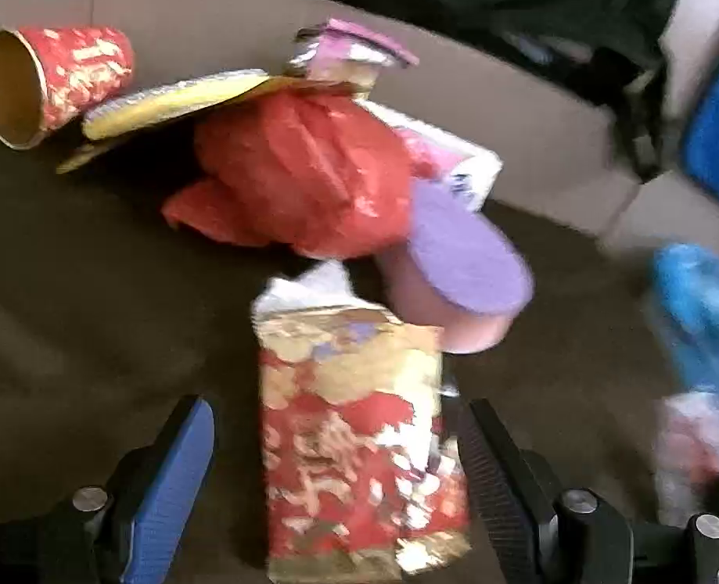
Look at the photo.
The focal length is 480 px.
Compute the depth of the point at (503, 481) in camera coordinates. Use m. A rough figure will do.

0.08 m

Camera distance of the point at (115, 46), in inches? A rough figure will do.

9 in

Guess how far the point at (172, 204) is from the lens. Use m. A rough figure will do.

0.20 m

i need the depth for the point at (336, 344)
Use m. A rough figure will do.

0.15 m

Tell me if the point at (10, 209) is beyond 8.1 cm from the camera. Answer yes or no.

yes

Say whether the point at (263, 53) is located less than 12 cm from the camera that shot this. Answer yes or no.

no

